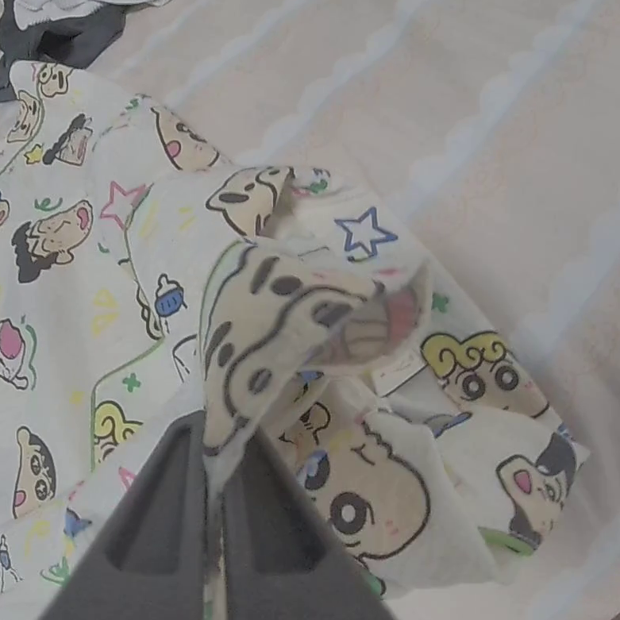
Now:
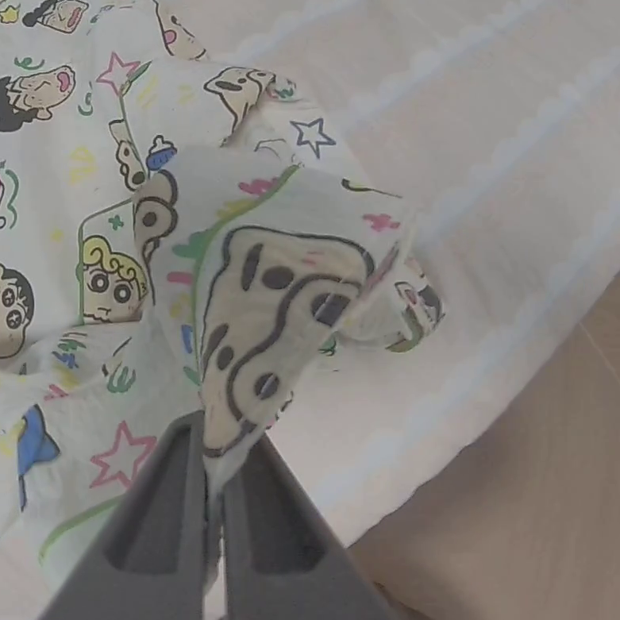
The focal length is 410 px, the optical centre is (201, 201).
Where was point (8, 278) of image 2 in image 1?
[33, 444]
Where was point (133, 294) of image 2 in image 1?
hidden
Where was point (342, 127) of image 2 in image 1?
[404, 212]
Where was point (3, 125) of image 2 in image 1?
[23, 276]
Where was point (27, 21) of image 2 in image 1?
[46, 158]
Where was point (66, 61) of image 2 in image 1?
[83, 195]
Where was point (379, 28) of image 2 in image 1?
[428, 68]
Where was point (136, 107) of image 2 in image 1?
[139, 242]
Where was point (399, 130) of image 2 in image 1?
[483, 198]
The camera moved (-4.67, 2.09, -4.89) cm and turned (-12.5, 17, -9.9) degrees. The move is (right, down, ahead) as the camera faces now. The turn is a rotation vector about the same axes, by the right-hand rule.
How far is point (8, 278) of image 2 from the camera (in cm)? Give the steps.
Match in image 1: (33, 444)
Lens distortion: too large to triangulate
Estimated depth ≈ 21.7 cm
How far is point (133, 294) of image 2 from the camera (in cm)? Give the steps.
Match in image 1: hidden, so can't triangulate
Estimated depth ≈ 20.3 cm
